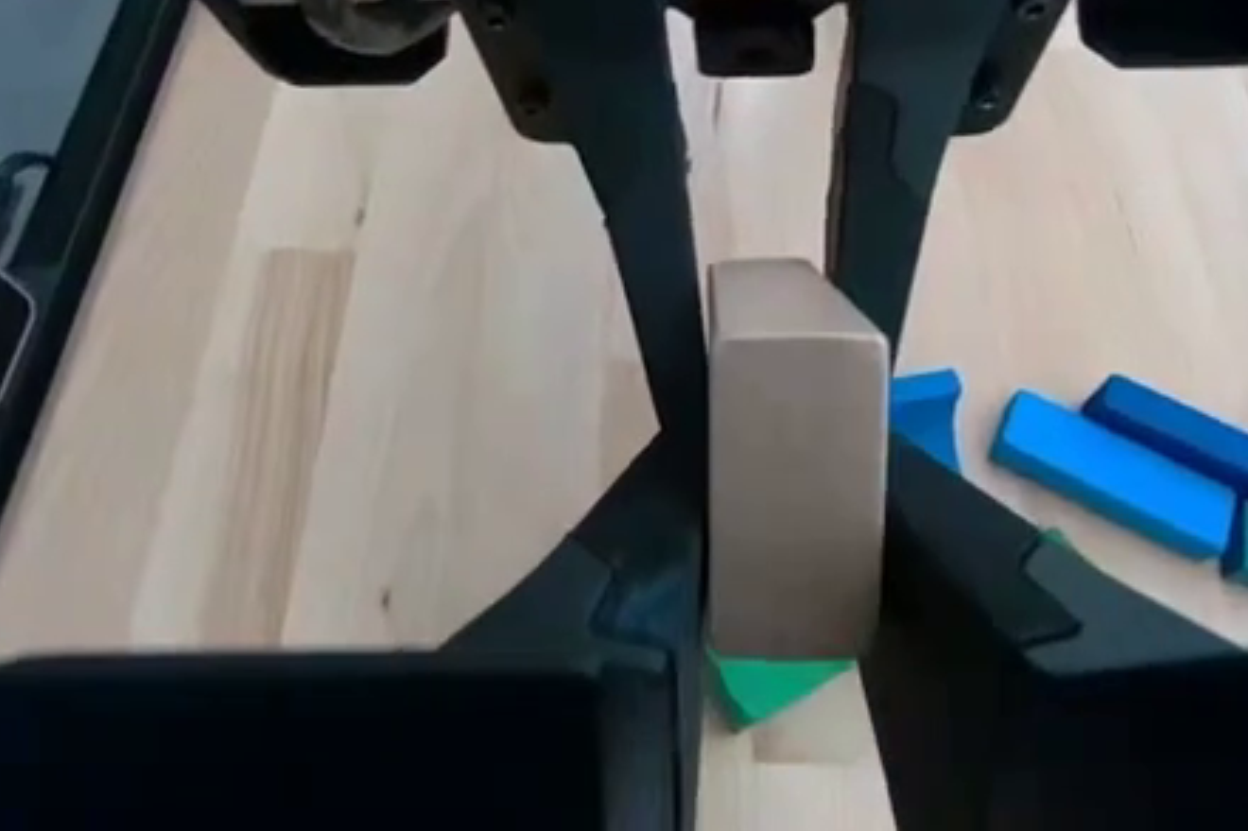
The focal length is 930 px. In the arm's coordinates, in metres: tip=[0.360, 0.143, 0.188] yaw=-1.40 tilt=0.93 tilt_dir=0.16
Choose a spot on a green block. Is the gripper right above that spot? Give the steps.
Green block: pixel (767, 687)
Going straight down, the gripper lands at: (759, 471)
Gap right in the image ≈ 0.020 m
Gap up in the image ≈ 0.008 m (as if seen from straight overhead; perspective puts the point's pixel below the landing spot)
Image right, in the arm's axes = (cos(yaw), sin(yaw)) = (cos(-1.40), sin(-1.40)) = (0.170, -0.985)
Image up, in the arm's axes = (-sin(yaw), cos(yaw)) = (0.985, 0.170)
Move = gap right × image right + gap up × image up = 0.020 × (0.170, -0.985) + 0.008 × (0.985, 0.170) = (0.011, -0.018) m
Goal = tip + move = (0.360, 0.143) + (0.011, -0.018) = (0.371, 0.125) m
Length of the move = √(0.011² + (-0.018)²) = 0.021 m
Lined up (within 0.02 m)? 0.021 ≥ 0.02, so no
